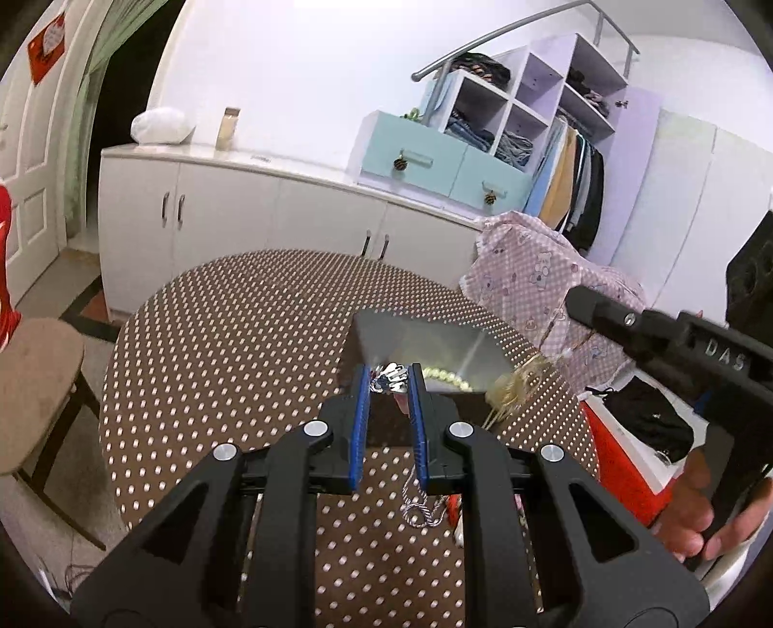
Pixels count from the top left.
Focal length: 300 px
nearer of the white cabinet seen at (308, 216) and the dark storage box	the dark storage box
